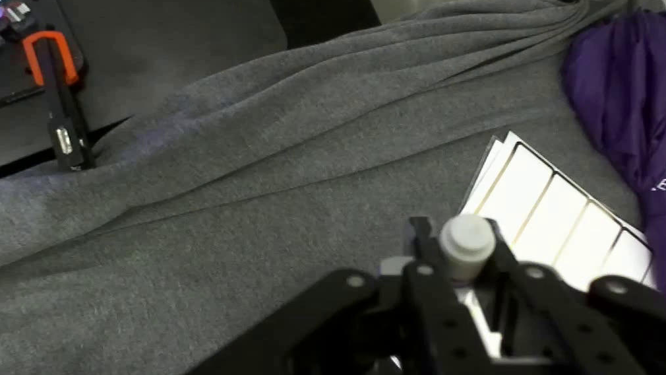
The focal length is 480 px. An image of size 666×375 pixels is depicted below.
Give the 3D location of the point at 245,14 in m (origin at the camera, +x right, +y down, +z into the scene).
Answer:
(-0.077, -0.154, 0.441)

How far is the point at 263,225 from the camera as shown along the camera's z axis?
1.403 feet

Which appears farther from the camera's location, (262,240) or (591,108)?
(591,108)

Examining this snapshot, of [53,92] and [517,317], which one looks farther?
[53,92]

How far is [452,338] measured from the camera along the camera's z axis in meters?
0.091

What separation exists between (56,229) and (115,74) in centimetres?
13.4

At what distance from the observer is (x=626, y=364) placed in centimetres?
8.2

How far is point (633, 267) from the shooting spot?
1.641 feet

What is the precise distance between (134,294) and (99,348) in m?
0.047

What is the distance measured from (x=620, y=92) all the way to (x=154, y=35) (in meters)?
0.430

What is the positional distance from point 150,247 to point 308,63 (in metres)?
0.209

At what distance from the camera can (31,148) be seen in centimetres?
39.5

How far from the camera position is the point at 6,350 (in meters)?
0.379

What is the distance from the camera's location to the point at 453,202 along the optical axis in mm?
468

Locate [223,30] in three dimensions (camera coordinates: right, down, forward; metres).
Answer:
(-0.095, -0.137, 0.436)

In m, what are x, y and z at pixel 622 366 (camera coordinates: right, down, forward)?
(0.051, 0.032, 0.081)

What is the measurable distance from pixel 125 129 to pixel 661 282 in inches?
21.20

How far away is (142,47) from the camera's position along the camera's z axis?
16.55 inches

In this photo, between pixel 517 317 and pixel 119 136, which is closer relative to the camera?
pixel 517 317

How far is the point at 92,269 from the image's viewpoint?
0.394 meters

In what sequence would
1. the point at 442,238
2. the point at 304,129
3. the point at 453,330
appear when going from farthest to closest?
the point at 304,129, the point at 442,238, the point at 453,330

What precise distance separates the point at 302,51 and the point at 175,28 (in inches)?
4.28

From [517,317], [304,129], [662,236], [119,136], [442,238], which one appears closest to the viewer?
[517,317]
